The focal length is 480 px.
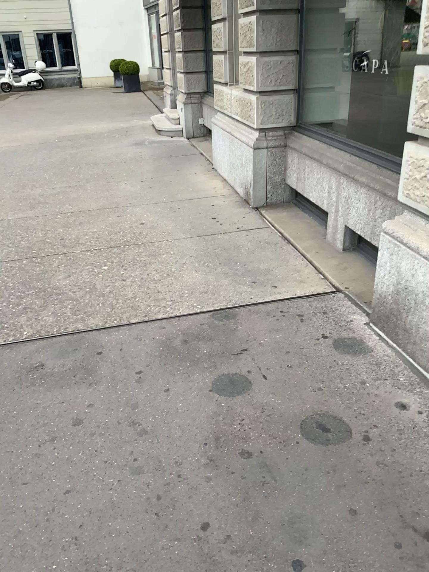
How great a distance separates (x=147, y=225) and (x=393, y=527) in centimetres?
329

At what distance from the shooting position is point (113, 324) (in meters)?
2.82

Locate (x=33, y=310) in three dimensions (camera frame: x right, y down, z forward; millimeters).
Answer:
(-1152, 197, 3057)

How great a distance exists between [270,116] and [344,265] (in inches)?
71.6

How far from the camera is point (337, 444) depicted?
5.91 ft

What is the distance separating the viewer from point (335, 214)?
3.64 metres

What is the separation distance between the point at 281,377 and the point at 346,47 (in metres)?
3.41

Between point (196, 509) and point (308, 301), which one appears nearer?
point (196, 509)

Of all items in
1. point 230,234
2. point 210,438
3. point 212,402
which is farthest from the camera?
point 230,234

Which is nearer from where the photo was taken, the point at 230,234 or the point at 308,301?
the point at 308,301

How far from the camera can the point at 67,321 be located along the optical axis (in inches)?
114

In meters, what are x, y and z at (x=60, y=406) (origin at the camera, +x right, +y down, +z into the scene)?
(-0.69, 0.57, 2.14)

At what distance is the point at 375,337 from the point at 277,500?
3.76 ft

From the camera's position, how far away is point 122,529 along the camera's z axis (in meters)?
1.53

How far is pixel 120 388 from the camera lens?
7.29ft

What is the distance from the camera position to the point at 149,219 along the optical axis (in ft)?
14.6

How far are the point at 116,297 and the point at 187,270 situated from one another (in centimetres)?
57

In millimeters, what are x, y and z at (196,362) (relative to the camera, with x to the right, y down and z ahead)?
(-84, 409, 2375)

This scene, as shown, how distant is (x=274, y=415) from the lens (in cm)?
198

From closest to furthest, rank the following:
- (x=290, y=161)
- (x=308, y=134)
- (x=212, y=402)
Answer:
(x=212, y=402)
(x=308, y=134)
(x=290, y=161)

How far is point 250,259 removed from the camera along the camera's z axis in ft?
11.5

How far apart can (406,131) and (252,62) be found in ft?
7.88

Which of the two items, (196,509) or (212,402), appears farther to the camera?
(212,402)
